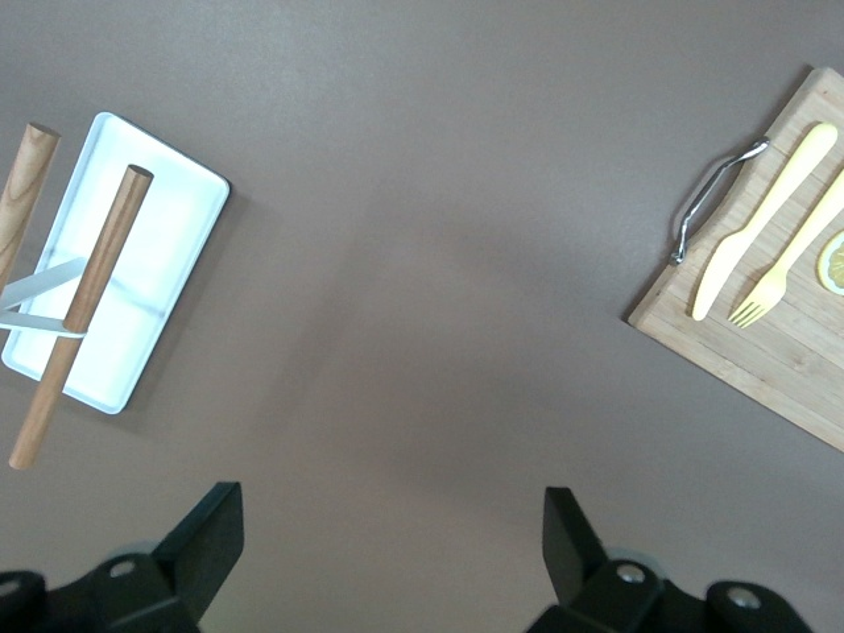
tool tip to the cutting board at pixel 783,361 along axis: 288 millimeters
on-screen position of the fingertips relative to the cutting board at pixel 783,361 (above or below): below
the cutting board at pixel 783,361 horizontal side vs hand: right
